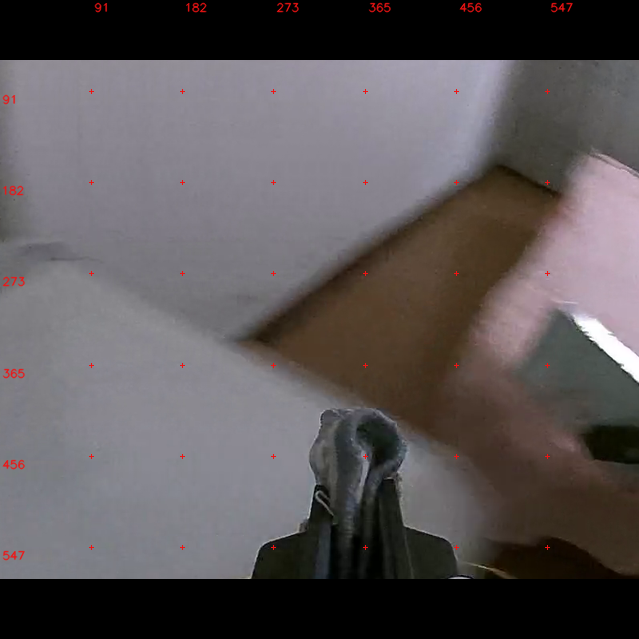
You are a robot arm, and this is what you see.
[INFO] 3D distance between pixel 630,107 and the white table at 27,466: 274.5 cm
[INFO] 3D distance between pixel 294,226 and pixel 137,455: 95.8 cm
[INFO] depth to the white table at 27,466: 21.3 cm
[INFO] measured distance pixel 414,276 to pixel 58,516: 144.9 cm
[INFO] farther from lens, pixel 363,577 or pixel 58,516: pixel 58,516
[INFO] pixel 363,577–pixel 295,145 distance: 101.4 cm
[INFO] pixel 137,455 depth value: 23.0 cm
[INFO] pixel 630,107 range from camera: 198.2 cm
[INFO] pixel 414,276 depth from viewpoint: 156.1 cm
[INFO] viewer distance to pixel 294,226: 114.3 cm
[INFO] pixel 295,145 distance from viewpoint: 100.8 cm
